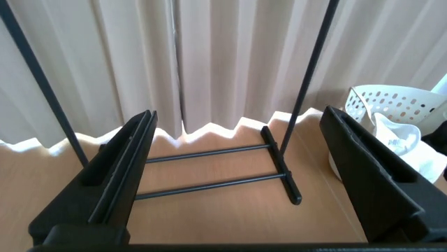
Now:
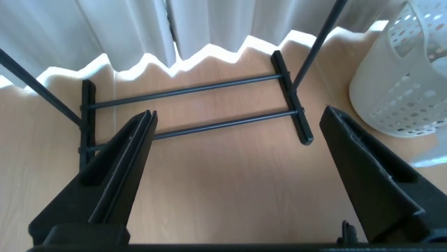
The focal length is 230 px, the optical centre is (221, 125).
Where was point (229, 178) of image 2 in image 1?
[225, 234]
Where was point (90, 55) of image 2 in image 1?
[111, 126]
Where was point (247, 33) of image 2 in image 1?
[241, 115]
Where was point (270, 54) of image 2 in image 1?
[260, 129]
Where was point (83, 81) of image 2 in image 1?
[101, 145]
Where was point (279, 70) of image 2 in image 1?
[267, 141]
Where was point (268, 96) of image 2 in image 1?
[259, 162]
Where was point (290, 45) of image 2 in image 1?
[276, 122]
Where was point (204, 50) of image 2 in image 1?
[205, 127]
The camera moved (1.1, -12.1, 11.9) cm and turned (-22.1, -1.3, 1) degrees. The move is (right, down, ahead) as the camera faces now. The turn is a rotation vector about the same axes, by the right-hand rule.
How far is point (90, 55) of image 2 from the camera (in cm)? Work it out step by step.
Match in image 1: (111, 126)
Lens distortion: small
With the camera's turn undone = (111, 126) rotated by (22.1, 1.3, -1) degrees = (109, 35)
Disparity in y = 35 - 55 = -20 px
Pixels from centre = 35 - 125 = -90 px
Depth = (focal length * move down - pixels from centre * move ahead) / disparity = (230 * (-12.1) - (-90) * 11.9) / (-20) = (-2783 - (-1071)) / (-20) = -1712 / (-20) = 85.6 cm
